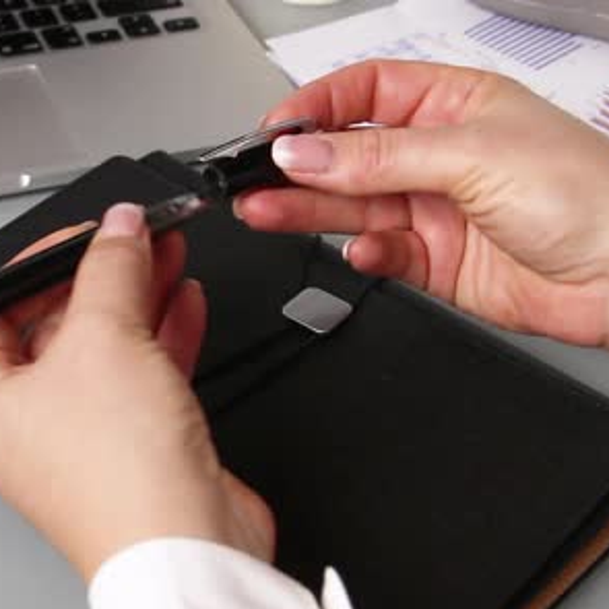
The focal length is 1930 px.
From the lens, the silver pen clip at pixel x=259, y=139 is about 27.0 inches away.
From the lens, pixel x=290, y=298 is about 27.9 inches away.
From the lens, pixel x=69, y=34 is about 33.8 inches away.
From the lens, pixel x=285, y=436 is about 26.0 inches away.
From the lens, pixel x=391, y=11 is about 36.2 inches away.
